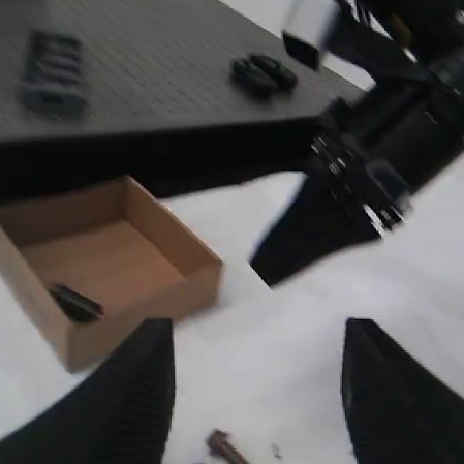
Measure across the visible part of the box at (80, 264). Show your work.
Physical size ~ 15.2 cm
Endpoints: (16, 297), (175, 217)
Apparent size = sqrt((175 - 16)**2 + (297 - 217)**2) = 178 px
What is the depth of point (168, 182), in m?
0.634
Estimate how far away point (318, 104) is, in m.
0.823
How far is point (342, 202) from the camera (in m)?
0.240
